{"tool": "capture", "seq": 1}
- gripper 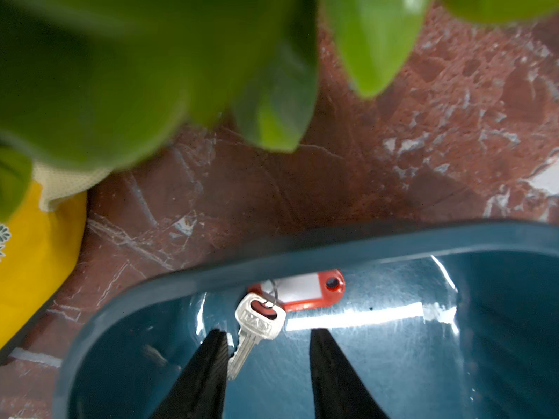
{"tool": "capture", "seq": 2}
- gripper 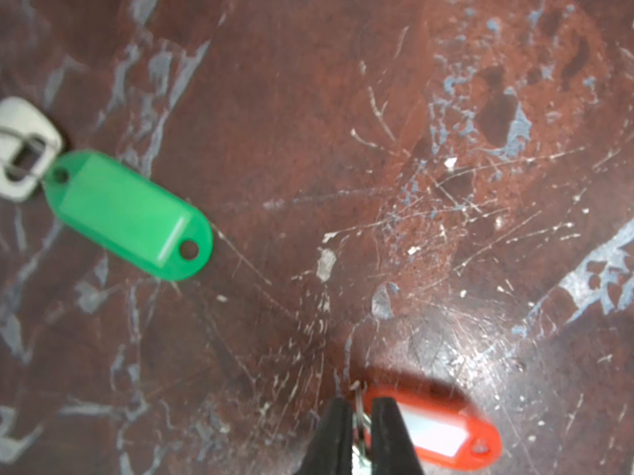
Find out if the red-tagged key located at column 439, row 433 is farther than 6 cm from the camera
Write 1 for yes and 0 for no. 1
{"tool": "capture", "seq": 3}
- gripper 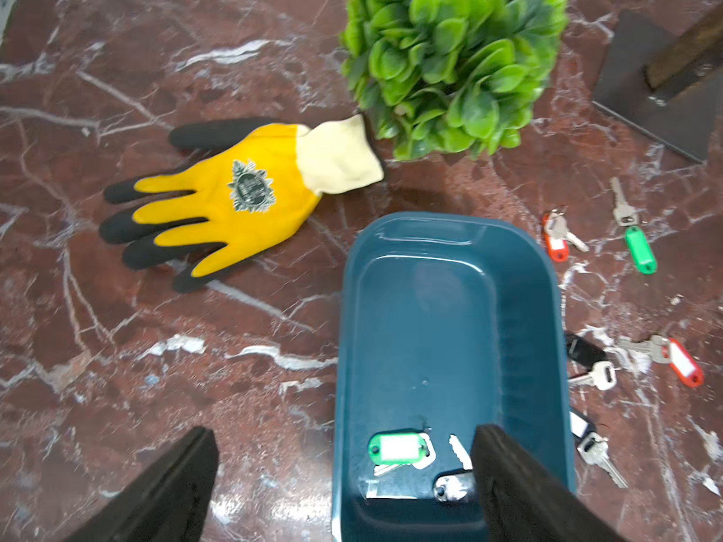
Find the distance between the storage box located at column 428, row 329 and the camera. Looks like 28.4 cm.
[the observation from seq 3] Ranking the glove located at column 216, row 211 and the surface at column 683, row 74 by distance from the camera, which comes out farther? It's the surface at column 683, row 74.
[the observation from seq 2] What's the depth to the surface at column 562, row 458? The surface at column 562, row 458 sits about 10.9 cm away.
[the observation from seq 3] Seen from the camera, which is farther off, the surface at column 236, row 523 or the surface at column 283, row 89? The surface at column 283, row 89, I'd say.
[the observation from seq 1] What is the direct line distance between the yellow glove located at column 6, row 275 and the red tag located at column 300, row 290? 15.0 cm
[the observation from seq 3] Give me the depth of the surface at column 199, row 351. I'd estimate 25.4 cm.
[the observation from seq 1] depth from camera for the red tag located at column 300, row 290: Maybe 11.8 cm.
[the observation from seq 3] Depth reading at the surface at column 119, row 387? It's 23.9 cm away.
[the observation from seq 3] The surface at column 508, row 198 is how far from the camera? Its depth is about 32.7 cm.
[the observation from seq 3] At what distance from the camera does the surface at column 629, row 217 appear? 34.3 cm from the camera.
